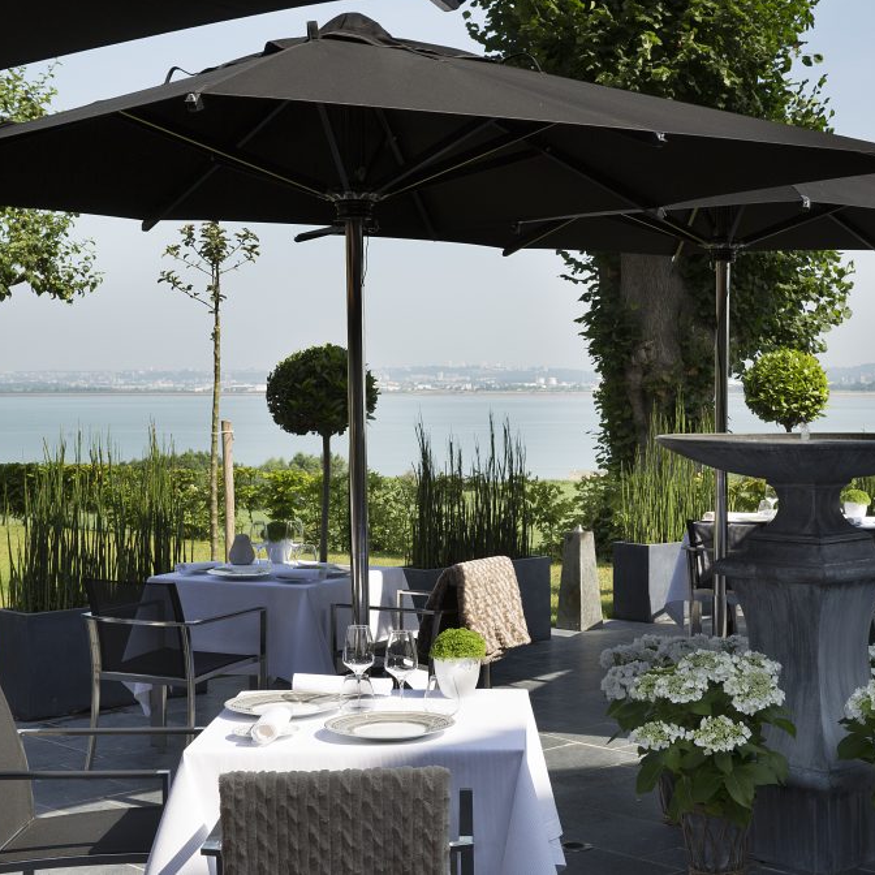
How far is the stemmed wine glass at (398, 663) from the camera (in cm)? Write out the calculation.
Endpoints: (400, 628), (400, 691)
Physical span ≈ 17.5 cm
Span in pixels = 691 − 628 = 63 px
Focal length ≈ 1240 px
Depth = focal length × physical span ÷ span in pixels = 1240 × 17.5 ÷ 63 = 344.4 cm
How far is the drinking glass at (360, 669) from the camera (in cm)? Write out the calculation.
Endpoints: (358, 624), (358, 706)
Physical span ≈ 22.8 cm
Span in pixels = 706 − 624 = 82 px
Depth = focal length × physical span ÷ span in pixels = 1240 × 22.8 ÷ 82 = 344.8 cm
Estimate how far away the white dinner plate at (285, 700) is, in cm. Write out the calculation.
Endpoints: (225, 703), (341, 705)
Physical span ≈ 31.9 cm
Span in pixels = √((341 − 225)² + (705 − 703)²) = 116 px
Depth = focal length × physical span ÷ span in pixels = 1240 × 31.9 ÷ 116 = 341.0 cm
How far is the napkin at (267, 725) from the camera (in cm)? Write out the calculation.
Endpoints: (251, 741), (290, 710)
Physical span ≈ 12.5 cm
Span in pixels = √((290 − 251)² + (741 − 710)²) = 50 px
Depth = focal length × physical span ÷ span in pixels = 1240 × 12.5 ÷ 50 = 310.0 cm
